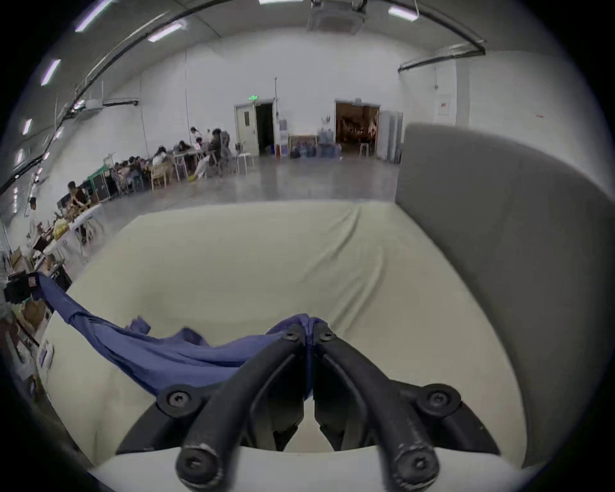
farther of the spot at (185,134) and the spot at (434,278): spot at (185,134)
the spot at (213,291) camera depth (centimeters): 47.5
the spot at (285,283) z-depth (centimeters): 49.8
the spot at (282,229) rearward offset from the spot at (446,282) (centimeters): 26.6
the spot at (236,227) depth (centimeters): 75.9
